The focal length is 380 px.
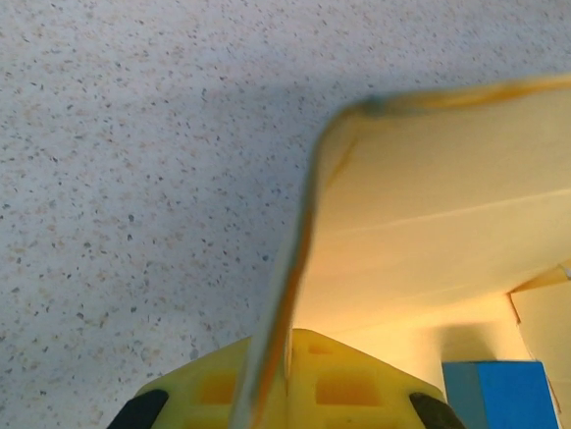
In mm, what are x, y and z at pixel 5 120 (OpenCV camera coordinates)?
(-174, -59, 233)

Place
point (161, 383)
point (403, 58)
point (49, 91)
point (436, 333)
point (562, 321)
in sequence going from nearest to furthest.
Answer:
point (161, 383), point (562, 321), point (436, 333), point (49, 91), point (403, 58)

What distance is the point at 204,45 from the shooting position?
28.2cm

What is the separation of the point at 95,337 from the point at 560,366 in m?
0.226

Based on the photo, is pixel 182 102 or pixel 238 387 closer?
pixel 238 387

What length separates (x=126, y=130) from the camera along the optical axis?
242 millimetres

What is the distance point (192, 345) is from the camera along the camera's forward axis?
19.2 cm

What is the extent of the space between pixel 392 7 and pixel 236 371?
0.351 meters

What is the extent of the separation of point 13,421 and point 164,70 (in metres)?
0.221

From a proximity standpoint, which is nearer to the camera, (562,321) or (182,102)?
(562,321)

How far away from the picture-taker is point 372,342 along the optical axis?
0.196 meters

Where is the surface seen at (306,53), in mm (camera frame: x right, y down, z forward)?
(16, -124, 292)

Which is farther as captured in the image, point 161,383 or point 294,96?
point 294,96

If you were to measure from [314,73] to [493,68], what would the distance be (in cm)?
15.5

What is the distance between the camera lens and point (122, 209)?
218mm

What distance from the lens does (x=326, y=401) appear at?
71 mm

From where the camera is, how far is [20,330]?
18.5cm

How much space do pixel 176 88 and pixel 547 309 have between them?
254 millimetres

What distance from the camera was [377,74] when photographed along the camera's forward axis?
0.293m

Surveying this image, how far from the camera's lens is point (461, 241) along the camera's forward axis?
0.412 feet

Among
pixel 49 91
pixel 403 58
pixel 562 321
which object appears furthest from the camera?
pixel 403 58

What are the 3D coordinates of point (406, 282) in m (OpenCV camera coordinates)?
(0.047, 0.026, 0.149)

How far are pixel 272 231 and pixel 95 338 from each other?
107 mm
